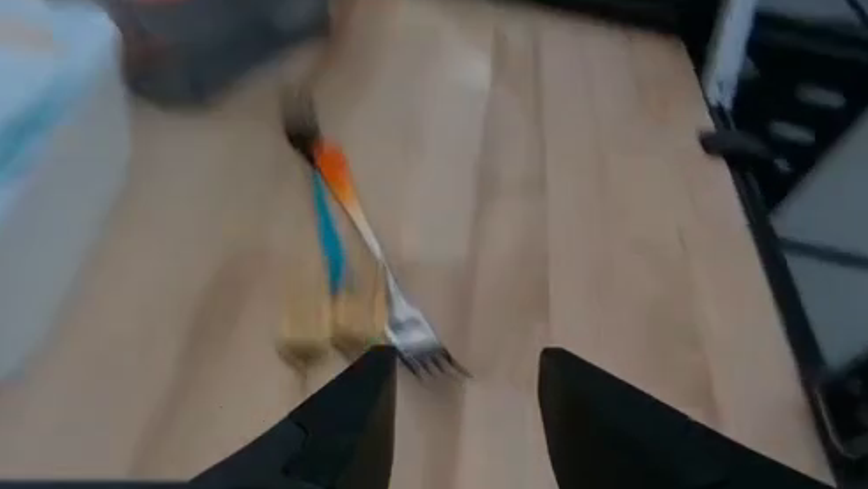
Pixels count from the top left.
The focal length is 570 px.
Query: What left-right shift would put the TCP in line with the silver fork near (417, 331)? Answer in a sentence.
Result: Seen from the wrist camera, the silver fork near (417, 331) is offset from the fingertips by 1.4 cm left.
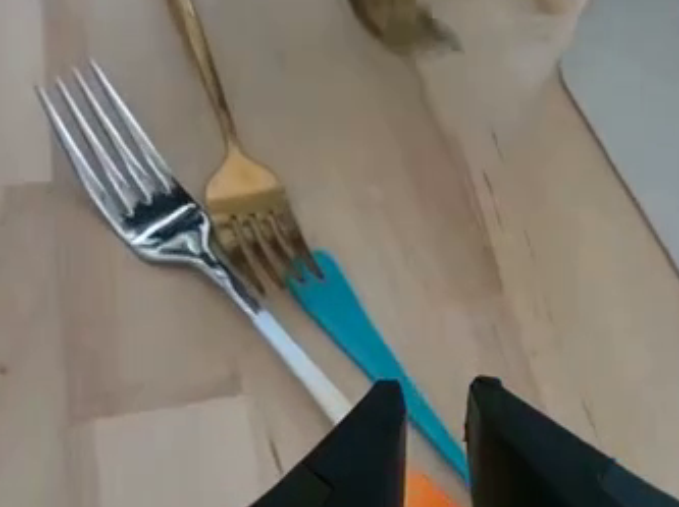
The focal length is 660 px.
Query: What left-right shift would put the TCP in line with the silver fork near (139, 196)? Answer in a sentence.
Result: Seen from the wrist camera, the silver fork near (139, 196) is offset from the fingertips by 8.6 cm left.
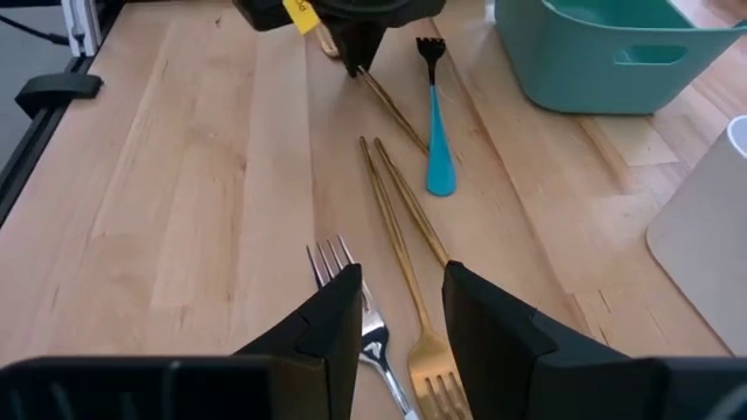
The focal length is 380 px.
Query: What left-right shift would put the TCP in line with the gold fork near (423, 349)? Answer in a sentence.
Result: Seen from the wrist camera, the gold fork near (423, 349) is offset from the fingertips by 1.6 cm right.
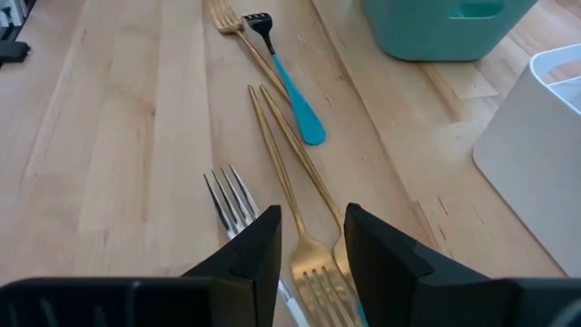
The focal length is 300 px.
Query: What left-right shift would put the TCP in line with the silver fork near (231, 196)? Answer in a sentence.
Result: Seen from the wrist camera, the silver fork near (231, 196) is offset from the fingertips by 5.2 cm left.
